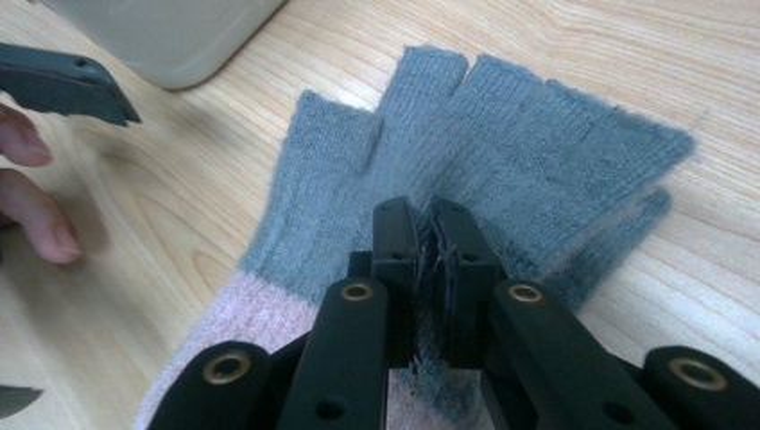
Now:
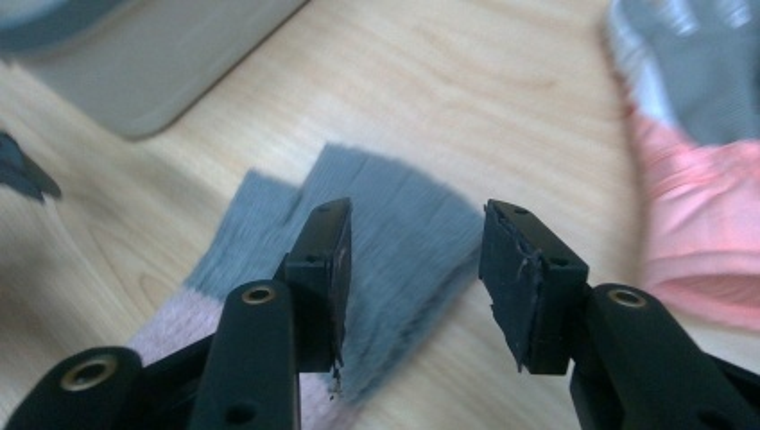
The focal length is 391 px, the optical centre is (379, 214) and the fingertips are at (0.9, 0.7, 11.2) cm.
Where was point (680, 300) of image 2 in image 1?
out of view
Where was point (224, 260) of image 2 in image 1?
[289, 231]
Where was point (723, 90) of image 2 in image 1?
out of view
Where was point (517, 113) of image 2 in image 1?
[673, 36]
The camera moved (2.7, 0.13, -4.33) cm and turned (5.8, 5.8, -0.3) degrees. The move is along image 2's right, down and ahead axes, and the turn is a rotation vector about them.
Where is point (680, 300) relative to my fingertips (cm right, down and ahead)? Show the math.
Same point in image 1: out of view, so can't triangulate
Depth by eye ≈ 15.3 cm
Right of the camera = (x − centre x) × depth ÷ focal length = (680 − 379) × 15.3 ÷ 391 = 11.8 cm
Down from the camera = (y − centre y) × depth ÷ focal length = (300 − 214) × 15.3 ÷ 391 = 3.4 cm
Offset = (right, down, depth) − fingertips = (11.8, 3.4, 15.3) − (0.9, 0.7, 11.2) = (10.9, 2.7, 4.1) cm
If I closed now, would that point be between the fingertips? no
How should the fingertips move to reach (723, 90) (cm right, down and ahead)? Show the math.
Same point in image 1: out of view, so can't triangulate
Depth by eye ≈ 17.0 cm
Right of the camera ≈ 15.1 cm
Down from the camera ≈ -5.5 cm
Offset = (right, down, depth) − fingertips = (15.1, -5.5, 17.0) − (0.9, 0.7, 11.2) = (14.2, -6.2, 5.8) cm
If I closed now, would that point be between the fingertips? no
